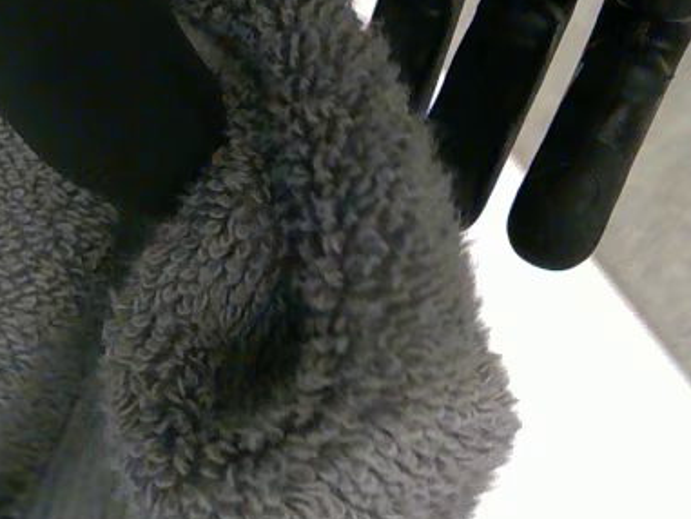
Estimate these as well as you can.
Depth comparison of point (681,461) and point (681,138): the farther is point (681,138).
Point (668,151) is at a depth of 64.1 cm.
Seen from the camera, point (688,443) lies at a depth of 56.9 cm.
